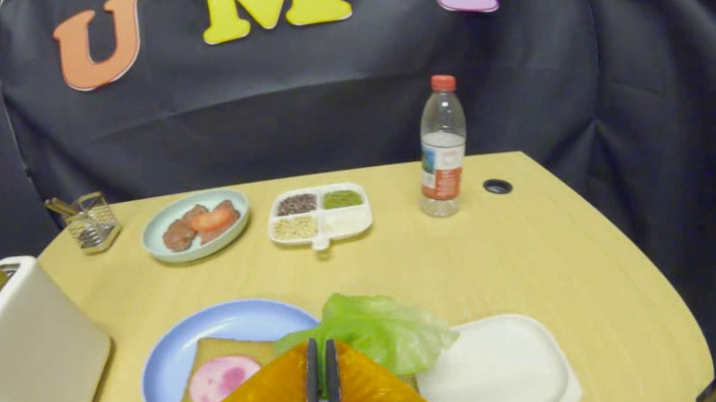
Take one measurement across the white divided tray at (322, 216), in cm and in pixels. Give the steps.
Actual span: about 16.4 cm
Opposite edges: (267, 227), (371, 210)
Apparent span = sqrt((371 - 267)^2 + (227 - 210)^2) = 105 px
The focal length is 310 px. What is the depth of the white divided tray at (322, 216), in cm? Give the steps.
Depth = focal length * actual span / apparent span = 310 * 16.4 / 105 = 48.4 cm
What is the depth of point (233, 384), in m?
0.22
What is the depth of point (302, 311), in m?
0.29
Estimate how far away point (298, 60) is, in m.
0.64
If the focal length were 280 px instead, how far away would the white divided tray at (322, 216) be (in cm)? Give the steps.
Depth = focal length * actual span / apparent span = 280 * 16.4 / 105 = 43.7 cm
